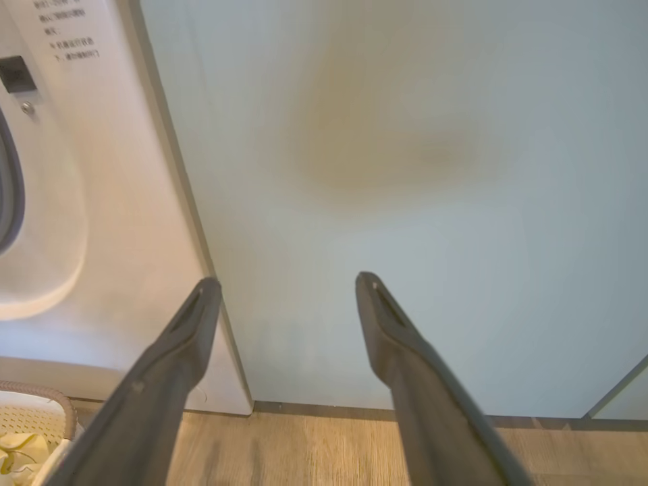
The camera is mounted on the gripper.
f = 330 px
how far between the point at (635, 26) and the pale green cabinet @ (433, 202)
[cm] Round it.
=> 13
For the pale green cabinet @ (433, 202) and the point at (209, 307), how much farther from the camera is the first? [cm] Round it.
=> 14
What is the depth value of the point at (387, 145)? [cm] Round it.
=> 21
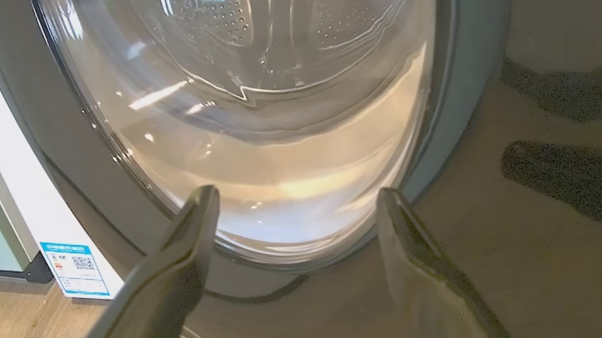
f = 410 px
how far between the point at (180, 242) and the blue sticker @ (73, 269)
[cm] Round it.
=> 57
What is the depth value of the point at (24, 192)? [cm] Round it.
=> 47
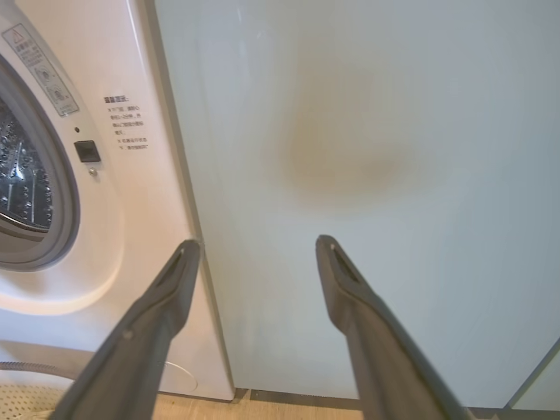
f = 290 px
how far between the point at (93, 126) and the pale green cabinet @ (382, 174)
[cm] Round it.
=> 27
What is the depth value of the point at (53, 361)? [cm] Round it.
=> 48
